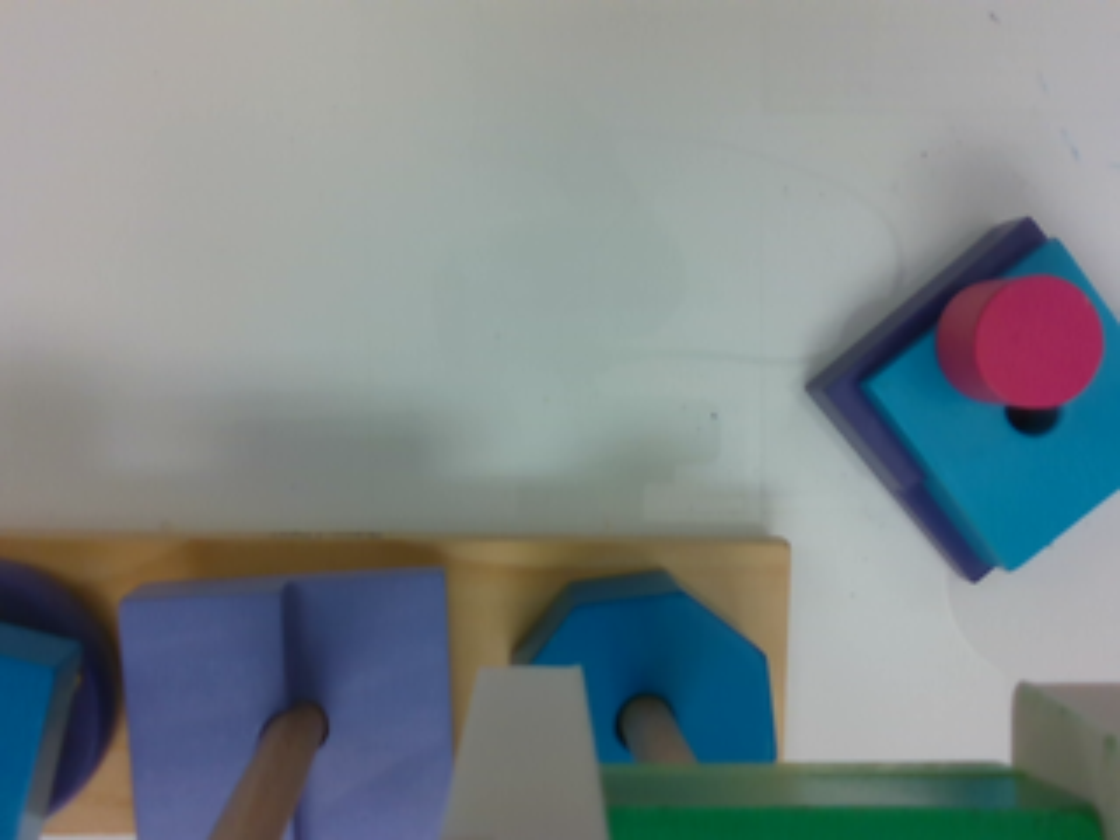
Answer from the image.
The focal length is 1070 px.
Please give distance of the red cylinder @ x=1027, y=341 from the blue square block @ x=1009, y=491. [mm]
51 millimeters.
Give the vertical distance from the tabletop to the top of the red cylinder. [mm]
54 millimeters.
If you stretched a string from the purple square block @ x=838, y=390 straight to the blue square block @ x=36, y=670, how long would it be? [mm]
227 millimeters.
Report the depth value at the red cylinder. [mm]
285 millimeters.
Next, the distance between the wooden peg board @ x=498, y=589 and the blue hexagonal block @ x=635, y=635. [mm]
48 millimeters.
